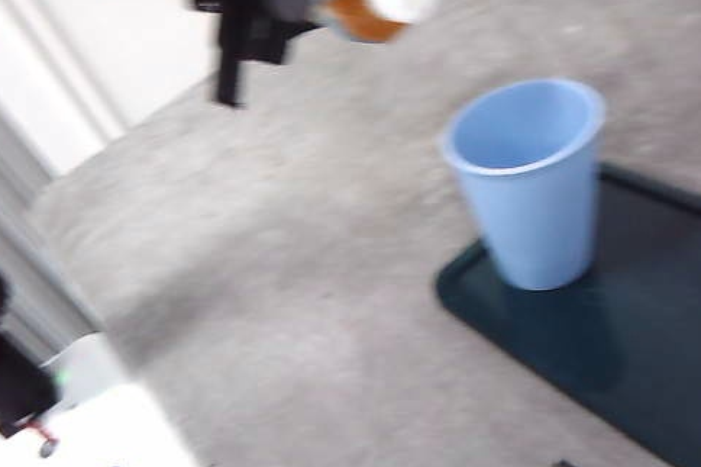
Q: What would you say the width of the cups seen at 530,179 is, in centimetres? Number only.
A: 8.1
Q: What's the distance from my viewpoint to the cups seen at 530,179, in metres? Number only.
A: 0.343
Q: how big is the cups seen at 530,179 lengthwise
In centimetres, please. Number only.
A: 12.5
